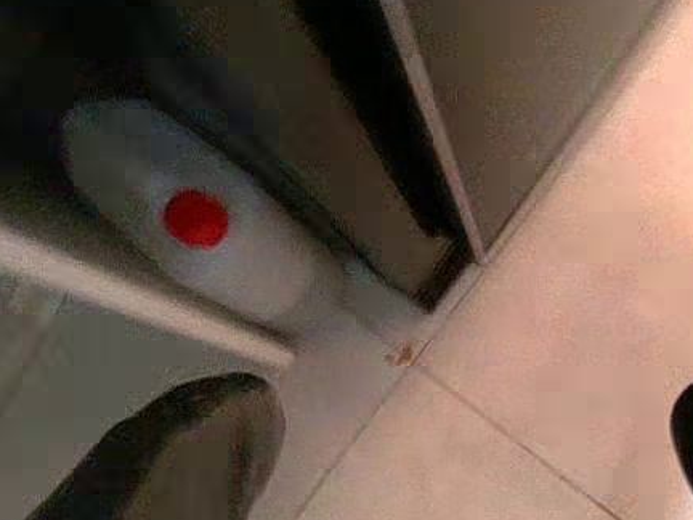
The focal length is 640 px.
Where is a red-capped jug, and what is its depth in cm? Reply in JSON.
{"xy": [209, 238], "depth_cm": 47.2}
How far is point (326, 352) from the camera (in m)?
0.682
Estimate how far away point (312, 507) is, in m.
0.658
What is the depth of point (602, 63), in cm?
58.3
